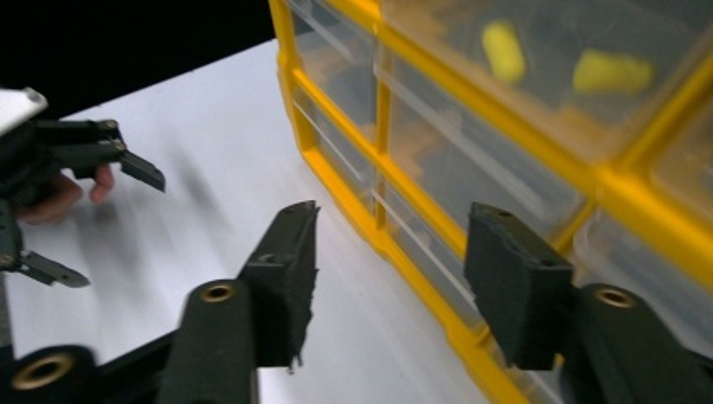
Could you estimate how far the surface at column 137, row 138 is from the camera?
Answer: 437 mm.
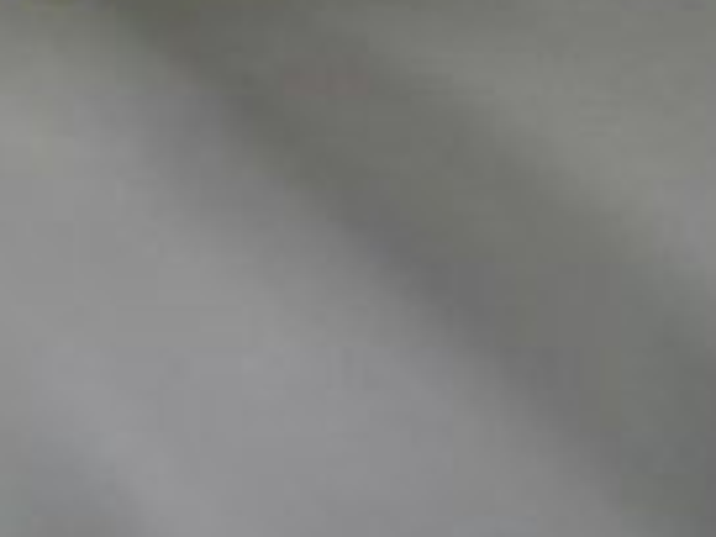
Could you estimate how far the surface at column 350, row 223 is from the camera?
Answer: 182 mm.
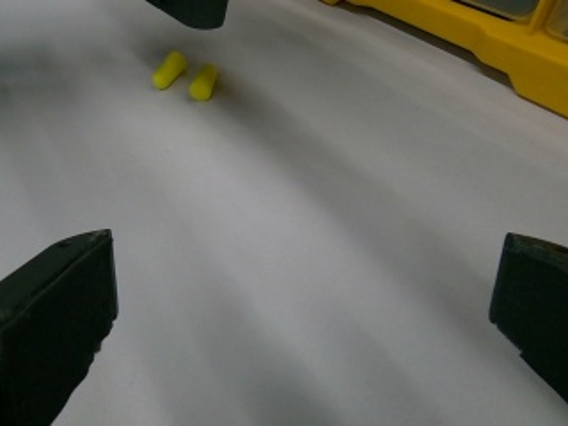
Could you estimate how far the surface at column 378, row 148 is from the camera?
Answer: 189 mm.
